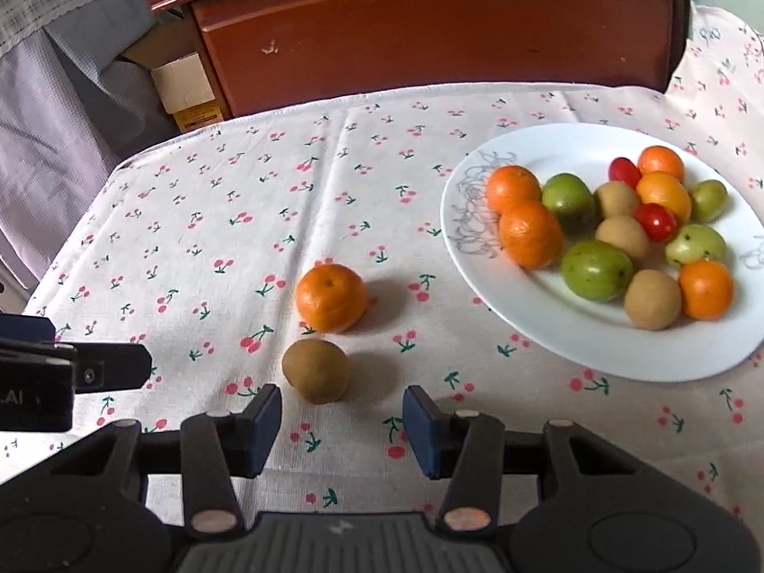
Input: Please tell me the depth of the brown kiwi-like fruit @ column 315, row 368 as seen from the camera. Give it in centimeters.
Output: It's roughly 16.9 cm from the lens.
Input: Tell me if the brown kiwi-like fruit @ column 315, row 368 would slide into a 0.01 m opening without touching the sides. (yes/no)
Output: no
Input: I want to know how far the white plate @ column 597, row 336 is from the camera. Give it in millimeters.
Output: Close to 156 mm.
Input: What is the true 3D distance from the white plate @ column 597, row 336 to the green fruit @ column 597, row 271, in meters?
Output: Close to 0.027 m.
